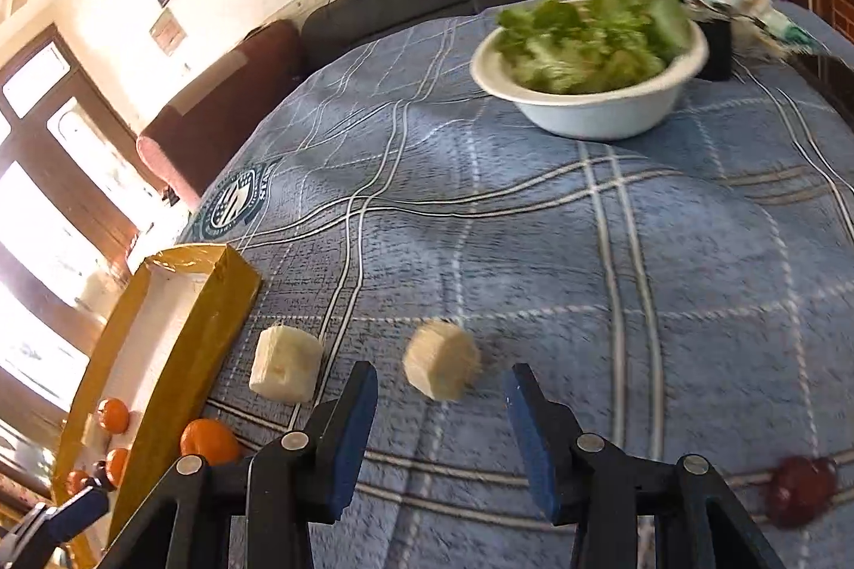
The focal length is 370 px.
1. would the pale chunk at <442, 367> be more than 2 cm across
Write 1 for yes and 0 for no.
1
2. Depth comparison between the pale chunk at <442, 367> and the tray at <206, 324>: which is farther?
That's the tray.
